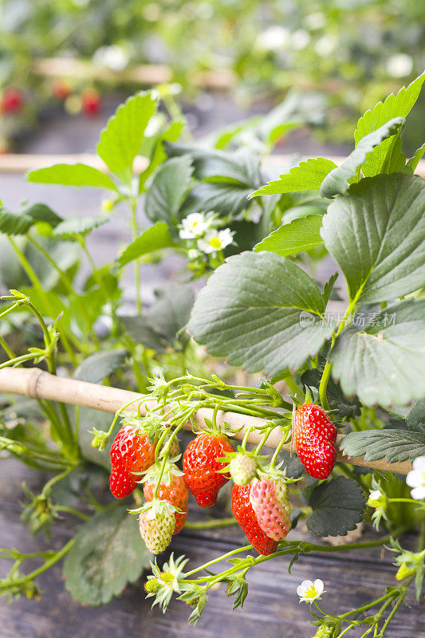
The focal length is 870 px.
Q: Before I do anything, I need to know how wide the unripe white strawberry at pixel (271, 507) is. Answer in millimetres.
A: 18 mm
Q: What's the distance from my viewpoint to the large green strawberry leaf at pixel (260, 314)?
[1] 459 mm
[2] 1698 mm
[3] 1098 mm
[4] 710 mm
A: [1]
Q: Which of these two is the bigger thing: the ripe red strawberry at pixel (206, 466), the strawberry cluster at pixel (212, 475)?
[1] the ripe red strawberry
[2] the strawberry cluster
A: [2]
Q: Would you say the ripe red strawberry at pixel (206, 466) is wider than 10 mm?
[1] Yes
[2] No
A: [1]
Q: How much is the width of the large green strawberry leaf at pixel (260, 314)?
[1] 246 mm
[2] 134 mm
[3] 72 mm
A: [3]
